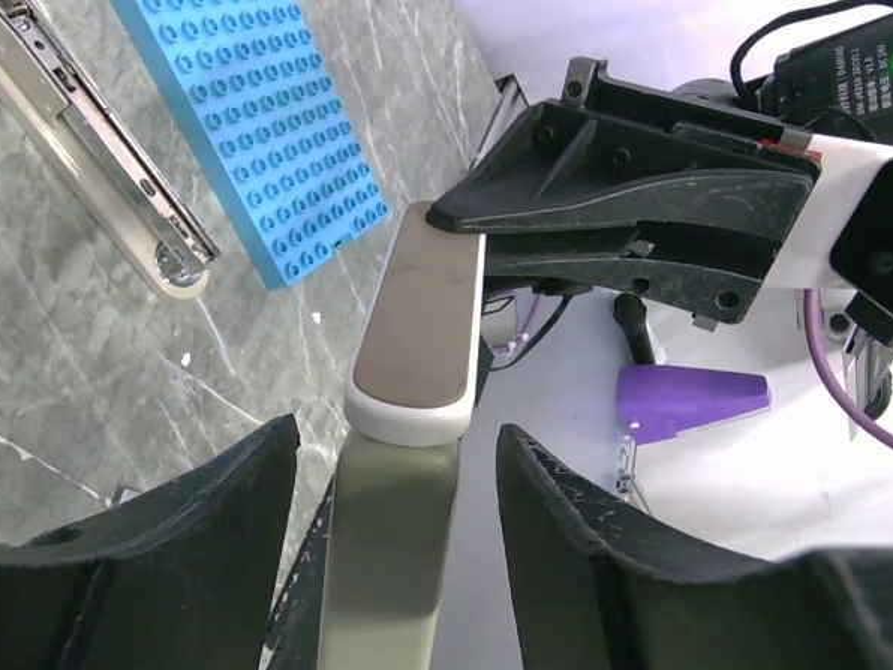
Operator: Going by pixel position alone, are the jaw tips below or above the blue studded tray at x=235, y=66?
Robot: Below
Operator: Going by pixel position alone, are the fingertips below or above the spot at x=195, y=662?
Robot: Above
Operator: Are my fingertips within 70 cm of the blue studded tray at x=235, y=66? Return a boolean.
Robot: True
